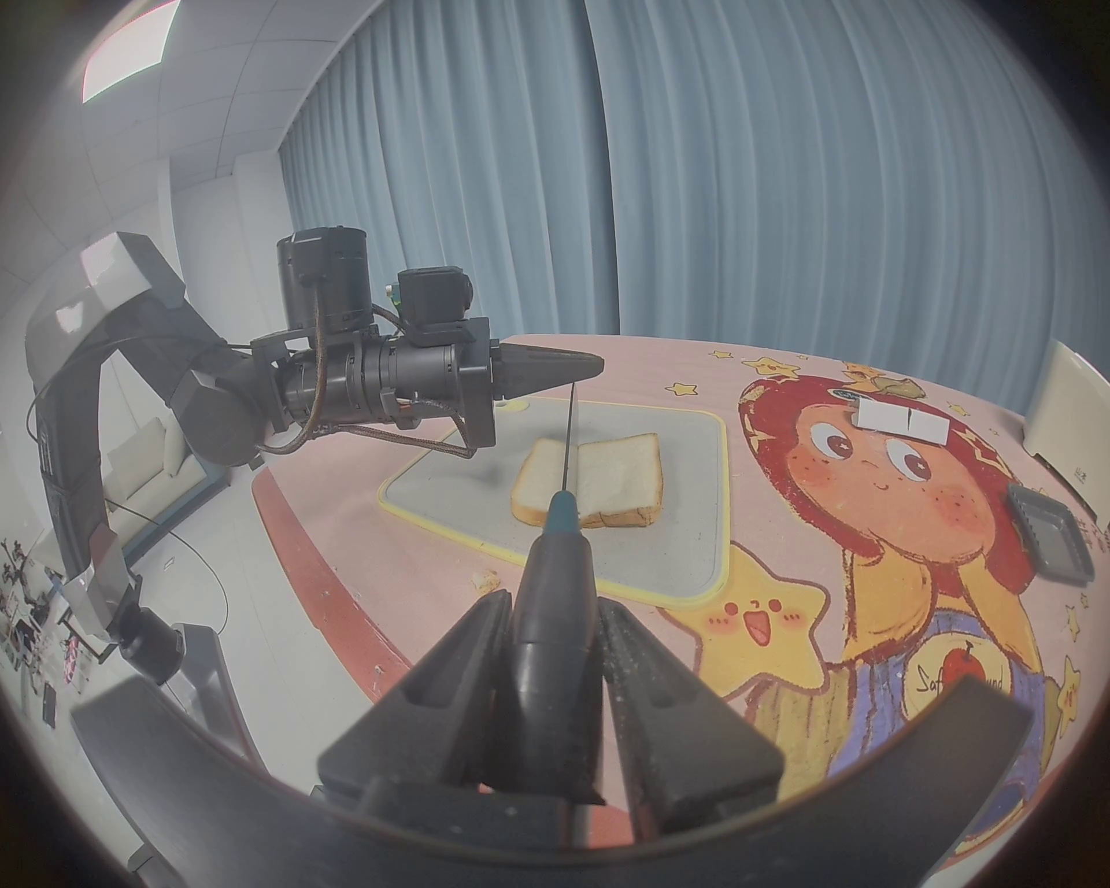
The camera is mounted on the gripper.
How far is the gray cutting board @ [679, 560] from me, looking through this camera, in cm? 14.5 centimetres
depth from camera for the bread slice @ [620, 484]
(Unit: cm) 18.5 centimetres
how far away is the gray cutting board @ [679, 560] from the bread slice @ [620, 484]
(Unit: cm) 5.9 centimetres
